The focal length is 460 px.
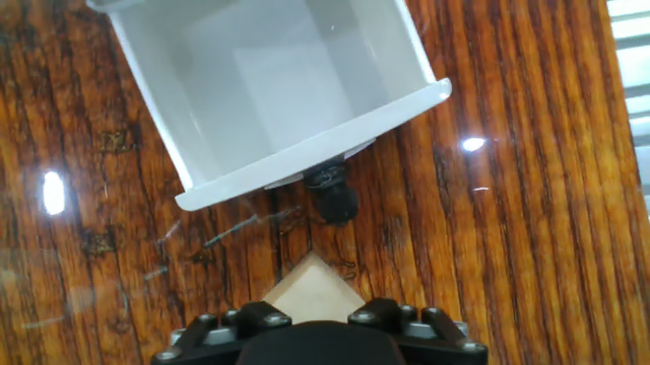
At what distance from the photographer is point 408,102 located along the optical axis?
262mm

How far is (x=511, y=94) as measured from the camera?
36.0 centimetres

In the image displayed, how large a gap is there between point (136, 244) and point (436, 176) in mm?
233

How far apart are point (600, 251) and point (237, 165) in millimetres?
291

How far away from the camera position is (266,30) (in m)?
0.349

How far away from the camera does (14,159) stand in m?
0.342

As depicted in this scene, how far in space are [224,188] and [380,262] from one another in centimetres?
14.9

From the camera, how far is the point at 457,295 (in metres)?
0.356

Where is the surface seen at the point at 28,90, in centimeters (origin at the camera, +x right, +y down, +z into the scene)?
(-22.3, -6.5, 34.3)

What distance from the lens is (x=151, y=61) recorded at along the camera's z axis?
294mm

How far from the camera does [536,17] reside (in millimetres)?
362

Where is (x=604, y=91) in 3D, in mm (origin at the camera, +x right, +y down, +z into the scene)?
(218, -68, 363)

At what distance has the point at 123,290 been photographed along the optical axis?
1.129 ft

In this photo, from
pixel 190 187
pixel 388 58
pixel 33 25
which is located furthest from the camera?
pixel 33 25

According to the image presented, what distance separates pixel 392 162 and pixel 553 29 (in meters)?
0.164

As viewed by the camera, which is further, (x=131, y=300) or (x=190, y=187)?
(x=131, y=300)

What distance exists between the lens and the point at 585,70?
36.3cm

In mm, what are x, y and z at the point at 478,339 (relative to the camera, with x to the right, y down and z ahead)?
(116, 124, 356)

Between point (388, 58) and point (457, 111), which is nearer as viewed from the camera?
point (388, 58)

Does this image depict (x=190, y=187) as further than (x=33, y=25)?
No

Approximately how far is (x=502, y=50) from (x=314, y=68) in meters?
0.148

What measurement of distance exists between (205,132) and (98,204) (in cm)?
9.7

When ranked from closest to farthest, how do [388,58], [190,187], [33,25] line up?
1. [190,187]
2. [388,58]
3. [33,25]
